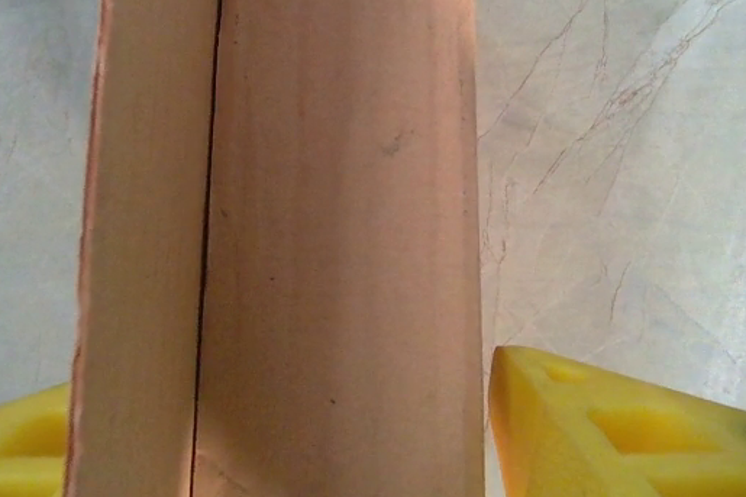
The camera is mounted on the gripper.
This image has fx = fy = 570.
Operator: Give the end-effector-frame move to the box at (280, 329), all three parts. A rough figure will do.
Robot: Go 9 millimeters left, 18 millimeters up and 9 millimeters back.
